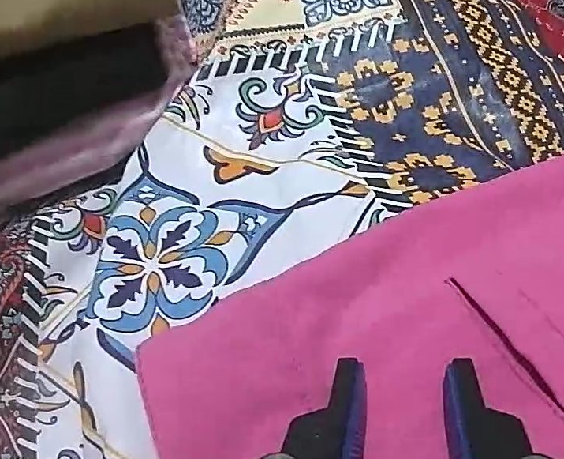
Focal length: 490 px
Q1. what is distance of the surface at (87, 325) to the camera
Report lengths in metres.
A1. 0.173 metres

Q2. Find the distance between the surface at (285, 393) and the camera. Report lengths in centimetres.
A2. 12.3 centimetres

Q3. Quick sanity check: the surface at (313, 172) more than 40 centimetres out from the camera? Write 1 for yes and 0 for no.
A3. 0

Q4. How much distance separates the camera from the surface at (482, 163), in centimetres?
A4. 21.3 centimetres

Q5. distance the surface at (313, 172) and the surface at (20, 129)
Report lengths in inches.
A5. 6.3 inches

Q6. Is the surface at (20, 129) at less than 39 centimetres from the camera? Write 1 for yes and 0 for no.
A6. 1

